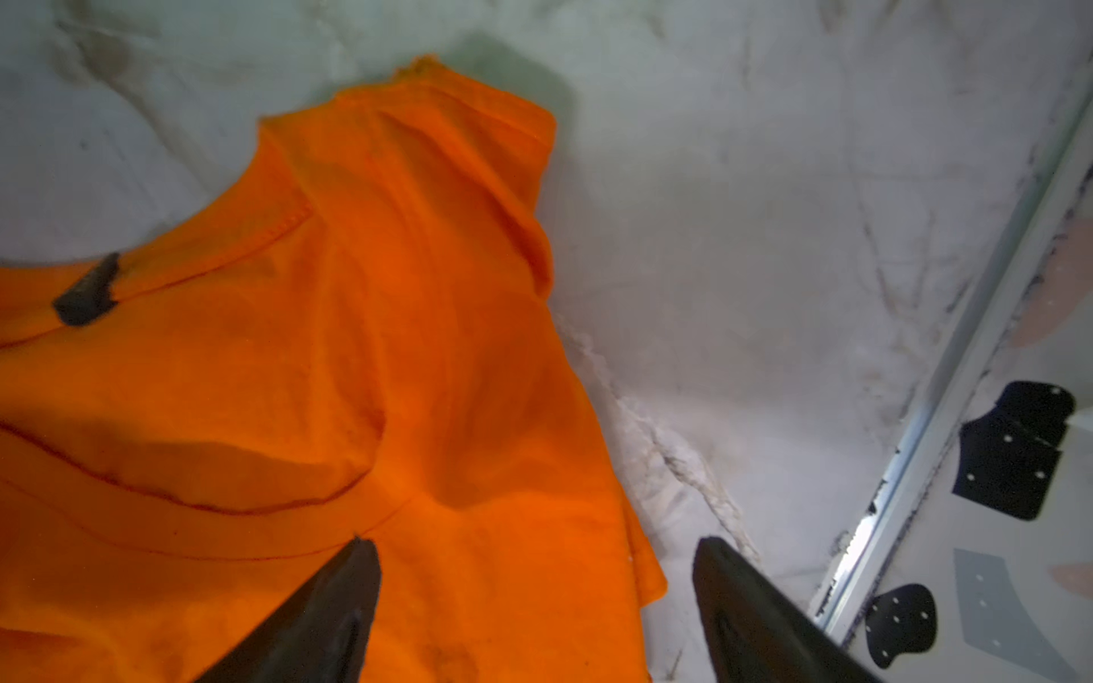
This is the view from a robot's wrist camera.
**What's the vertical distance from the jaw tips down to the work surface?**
The tool tip's height over the work surface is 4.5 cm.

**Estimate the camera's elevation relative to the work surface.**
The lens's height over the work surface is 12.5 cm.

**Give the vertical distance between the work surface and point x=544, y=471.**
Point x=544, y=471 is 1.6 cm above the work surface.

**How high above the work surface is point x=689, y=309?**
Relative to the work surface, the height of point x=689, y=309 is 0.0 cm.

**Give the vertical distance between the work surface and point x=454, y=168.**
Measured up from the work surface, point x=454, y=168 is at 1.6 cm.

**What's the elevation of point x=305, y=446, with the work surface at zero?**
Measured up from the work surface, point x=305, y=446 is at 1.8 cm.

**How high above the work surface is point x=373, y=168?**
Relative to the work surface, the height of point x=373, y=168 is 1.9 cm.

